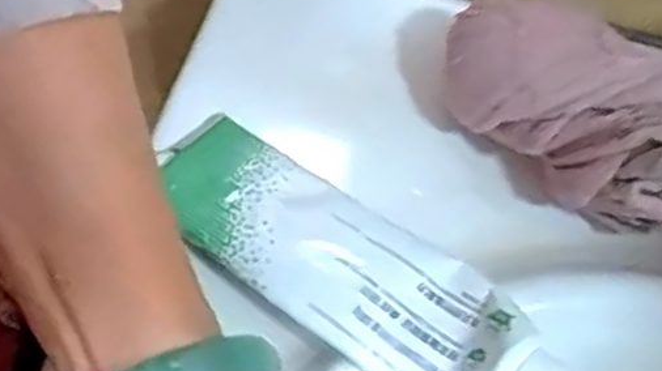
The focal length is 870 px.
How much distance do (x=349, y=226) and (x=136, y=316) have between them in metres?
0.101

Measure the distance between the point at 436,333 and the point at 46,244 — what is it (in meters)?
0.131

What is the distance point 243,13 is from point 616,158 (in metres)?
0.202

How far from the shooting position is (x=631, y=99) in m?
0.318

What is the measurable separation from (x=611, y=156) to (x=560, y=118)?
0.082 feet

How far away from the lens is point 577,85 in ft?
1.049

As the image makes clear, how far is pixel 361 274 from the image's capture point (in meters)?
0.308

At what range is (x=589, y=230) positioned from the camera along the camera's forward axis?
1.153 feet

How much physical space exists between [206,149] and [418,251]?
9.6 centimetres

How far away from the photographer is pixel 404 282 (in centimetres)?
30.8

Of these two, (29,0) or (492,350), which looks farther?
(492,350)

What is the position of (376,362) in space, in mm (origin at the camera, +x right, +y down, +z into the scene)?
(16, 61, 297)

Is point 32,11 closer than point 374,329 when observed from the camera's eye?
Yes

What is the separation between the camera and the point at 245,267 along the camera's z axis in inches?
12.45

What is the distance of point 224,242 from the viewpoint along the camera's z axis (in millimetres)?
319

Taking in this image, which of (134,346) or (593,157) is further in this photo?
(593,157)

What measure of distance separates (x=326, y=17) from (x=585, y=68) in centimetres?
13.9

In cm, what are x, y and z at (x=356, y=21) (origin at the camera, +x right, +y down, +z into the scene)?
(1.2, -7.6, 40.8)

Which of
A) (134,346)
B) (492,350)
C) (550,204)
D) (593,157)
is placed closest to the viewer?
(134,346)

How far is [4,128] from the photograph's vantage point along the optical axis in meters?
0.254

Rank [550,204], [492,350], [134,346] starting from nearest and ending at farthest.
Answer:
[134,346] < [492,350] < [550,204]

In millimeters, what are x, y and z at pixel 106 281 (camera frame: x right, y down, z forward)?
(-63, 27, 247)

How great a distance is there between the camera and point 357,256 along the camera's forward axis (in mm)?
314
